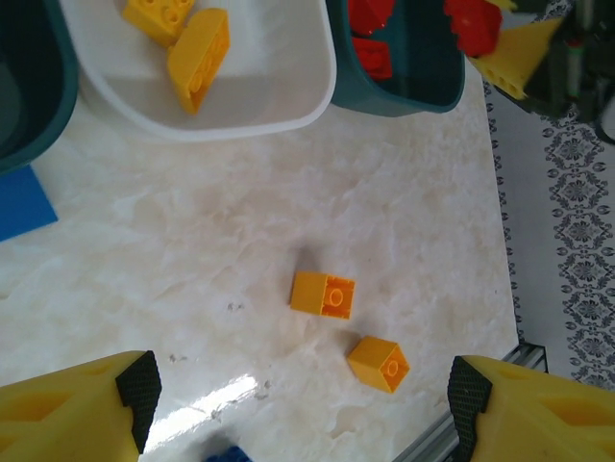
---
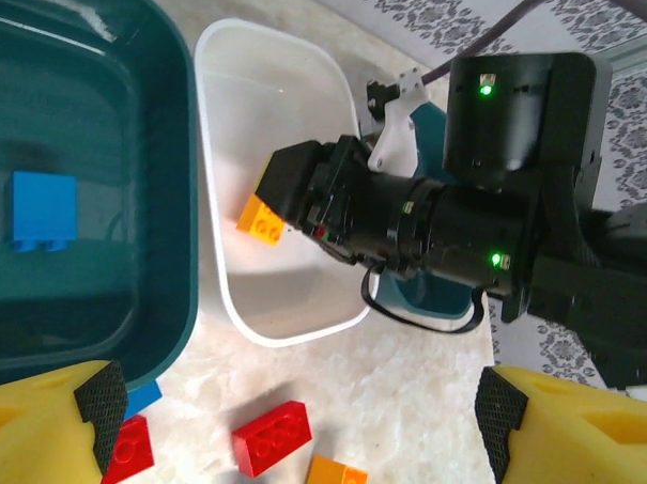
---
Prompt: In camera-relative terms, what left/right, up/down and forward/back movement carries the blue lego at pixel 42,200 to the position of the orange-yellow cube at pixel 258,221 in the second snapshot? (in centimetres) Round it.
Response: Right by 11 centimeters, down by 1 centimeter, forward by 11 centimeters.

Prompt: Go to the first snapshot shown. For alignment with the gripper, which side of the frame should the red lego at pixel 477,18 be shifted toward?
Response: Left.

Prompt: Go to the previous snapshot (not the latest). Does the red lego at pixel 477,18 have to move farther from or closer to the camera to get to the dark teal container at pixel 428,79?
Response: Farther.

